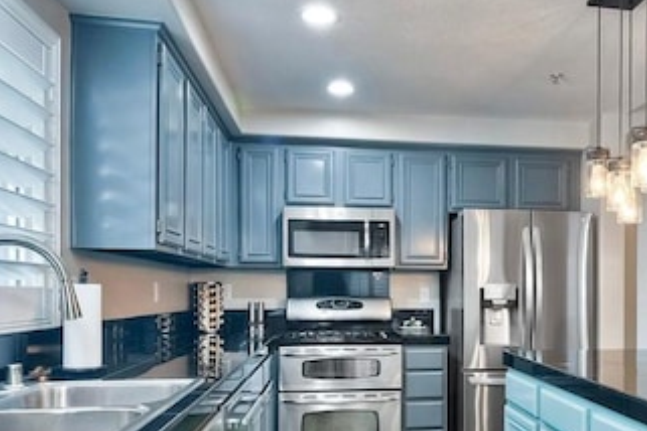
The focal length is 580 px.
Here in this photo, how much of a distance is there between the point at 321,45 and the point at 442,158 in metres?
1.51

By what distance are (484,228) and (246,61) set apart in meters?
1.77

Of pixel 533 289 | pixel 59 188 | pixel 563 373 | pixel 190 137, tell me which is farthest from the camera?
pixel 533 289

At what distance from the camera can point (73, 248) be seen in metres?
2.39

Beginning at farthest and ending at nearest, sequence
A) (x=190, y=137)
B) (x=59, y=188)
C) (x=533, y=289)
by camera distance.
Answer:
(x=533, y=289)
(x=190, y=137)
(x=59, y=188)

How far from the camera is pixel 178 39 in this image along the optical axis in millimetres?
2639

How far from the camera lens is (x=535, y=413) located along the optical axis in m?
2.15

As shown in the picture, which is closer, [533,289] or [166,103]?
[166,103]

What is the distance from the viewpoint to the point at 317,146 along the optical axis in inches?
168

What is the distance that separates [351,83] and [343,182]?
2.70 ft

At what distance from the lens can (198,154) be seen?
3.17m

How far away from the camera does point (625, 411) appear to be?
1.46m

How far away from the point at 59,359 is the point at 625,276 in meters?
3.96

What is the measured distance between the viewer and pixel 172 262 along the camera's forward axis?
356 cm

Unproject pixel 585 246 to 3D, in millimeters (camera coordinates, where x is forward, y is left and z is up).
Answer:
(3732, -1786, -206)

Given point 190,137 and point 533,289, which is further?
point 533,289

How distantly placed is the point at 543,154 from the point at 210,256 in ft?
8.17

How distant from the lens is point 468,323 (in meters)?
3.71

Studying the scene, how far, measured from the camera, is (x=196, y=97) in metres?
3.13

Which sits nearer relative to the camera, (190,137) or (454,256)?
(190,137)

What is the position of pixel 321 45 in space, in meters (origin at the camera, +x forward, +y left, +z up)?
(3.08, -0.02, 0.83)

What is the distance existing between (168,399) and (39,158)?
3.60 feet

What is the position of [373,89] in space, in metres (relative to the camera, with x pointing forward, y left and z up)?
(3.69, -0.33, 0.76)
